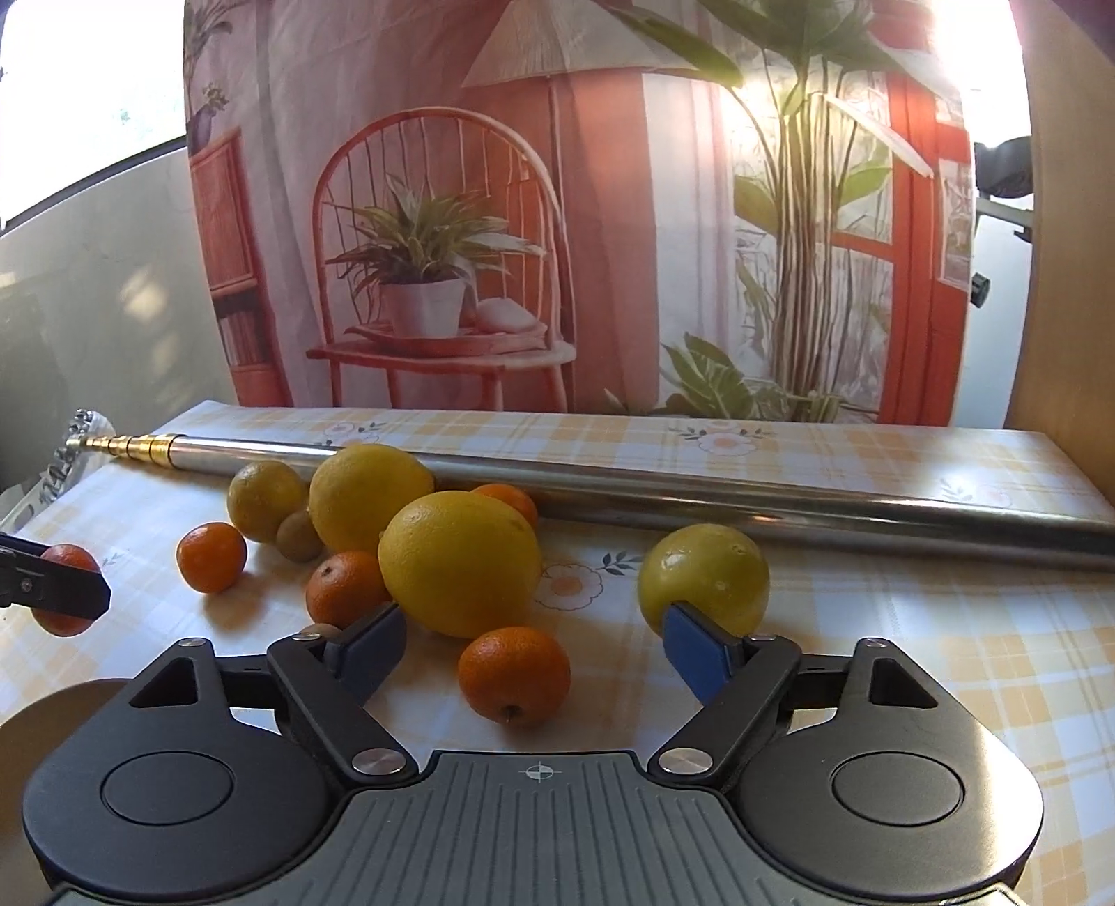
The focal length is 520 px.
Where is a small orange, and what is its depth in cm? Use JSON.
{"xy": [513, 672], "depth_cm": 15.0}
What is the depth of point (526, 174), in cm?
55.1
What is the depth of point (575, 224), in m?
0.570
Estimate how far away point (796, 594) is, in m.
0.198
